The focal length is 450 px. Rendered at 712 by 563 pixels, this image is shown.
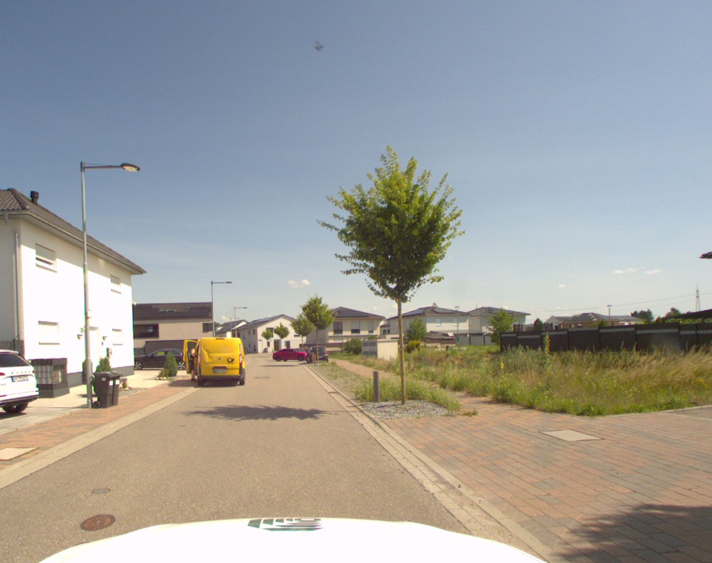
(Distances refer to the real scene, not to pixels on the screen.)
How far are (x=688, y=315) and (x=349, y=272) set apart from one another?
107ft

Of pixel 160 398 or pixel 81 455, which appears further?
pixel 160 398

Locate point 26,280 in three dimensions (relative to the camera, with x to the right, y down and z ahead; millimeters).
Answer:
(-10815, -140, 13209)

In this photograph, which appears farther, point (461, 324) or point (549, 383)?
point (461, 324)

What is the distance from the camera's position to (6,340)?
1259 centimetres

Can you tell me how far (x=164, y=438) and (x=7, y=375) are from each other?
4.59 metres

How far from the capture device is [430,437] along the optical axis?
7489mm

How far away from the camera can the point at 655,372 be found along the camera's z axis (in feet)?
41.8

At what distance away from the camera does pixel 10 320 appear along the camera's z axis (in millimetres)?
12718

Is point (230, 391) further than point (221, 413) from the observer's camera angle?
Yes

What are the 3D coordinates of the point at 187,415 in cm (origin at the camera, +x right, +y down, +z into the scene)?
(-398, 305, 972)

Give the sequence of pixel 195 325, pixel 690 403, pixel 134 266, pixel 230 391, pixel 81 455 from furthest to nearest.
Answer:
pixel 195 325
pixel 134 266
pixel 230 391
pixel 690 403
pixel 81 455

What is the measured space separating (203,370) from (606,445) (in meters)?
14.0

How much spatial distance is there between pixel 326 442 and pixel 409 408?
3.56 metres

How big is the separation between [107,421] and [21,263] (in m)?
7.97

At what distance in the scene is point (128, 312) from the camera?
22632mm

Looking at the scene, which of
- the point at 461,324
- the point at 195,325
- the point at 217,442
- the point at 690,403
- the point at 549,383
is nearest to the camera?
the point at 217,442

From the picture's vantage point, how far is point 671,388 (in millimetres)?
9567

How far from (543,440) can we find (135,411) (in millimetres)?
8741

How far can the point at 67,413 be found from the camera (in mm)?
9566

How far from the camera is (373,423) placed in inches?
352

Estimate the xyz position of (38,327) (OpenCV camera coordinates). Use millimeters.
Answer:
(-10849, 1438, 13631)

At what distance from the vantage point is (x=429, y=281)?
10.8 metres
